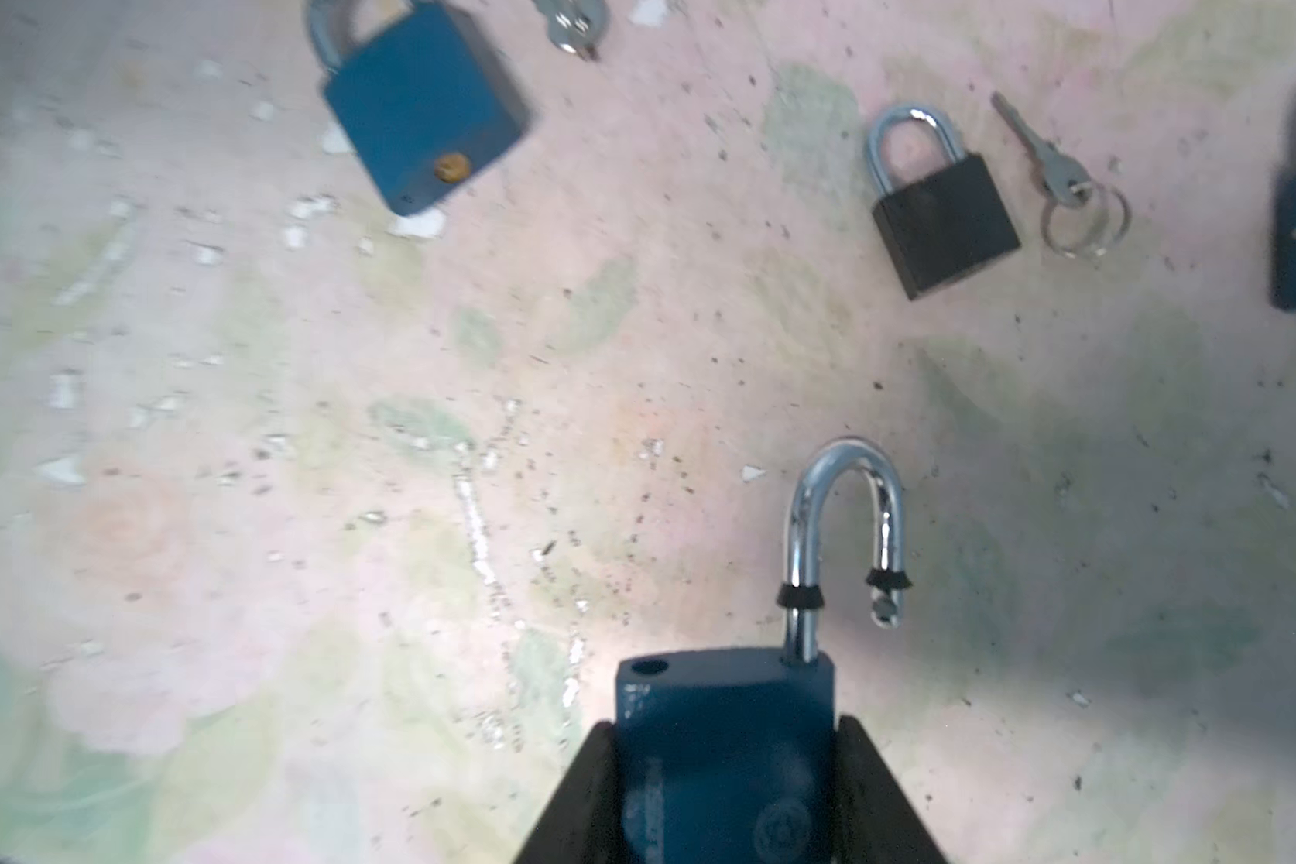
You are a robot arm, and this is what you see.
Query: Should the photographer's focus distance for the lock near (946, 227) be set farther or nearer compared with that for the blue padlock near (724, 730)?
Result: farther
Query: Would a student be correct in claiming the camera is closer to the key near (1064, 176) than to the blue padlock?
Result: no
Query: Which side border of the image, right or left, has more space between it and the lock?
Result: left
